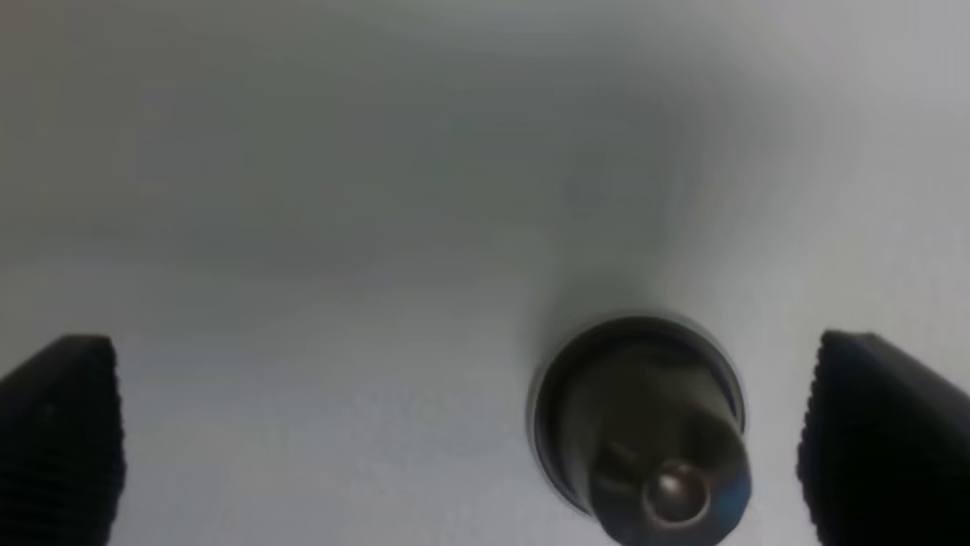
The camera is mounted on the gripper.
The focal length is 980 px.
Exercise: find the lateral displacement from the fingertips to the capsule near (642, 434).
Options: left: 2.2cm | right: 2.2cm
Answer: right: 2.2cm
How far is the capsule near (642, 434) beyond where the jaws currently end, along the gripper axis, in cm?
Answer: 1.2cm
